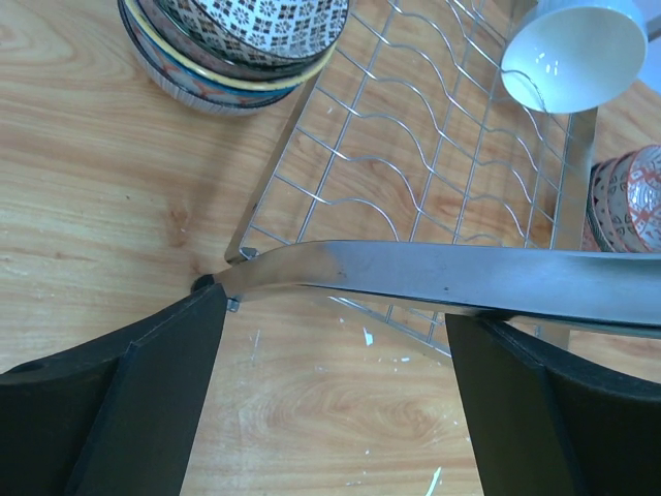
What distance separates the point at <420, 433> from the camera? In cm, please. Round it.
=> 34 centimeters
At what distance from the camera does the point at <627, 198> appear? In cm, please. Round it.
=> 38 centimeters
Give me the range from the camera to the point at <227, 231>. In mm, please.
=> 281 millimeters
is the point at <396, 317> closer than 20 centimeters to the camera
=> No
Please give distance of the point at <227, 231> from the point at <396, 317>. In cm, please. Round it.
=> 16 centimeters
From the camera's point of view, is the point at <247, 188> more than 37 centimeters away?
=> No
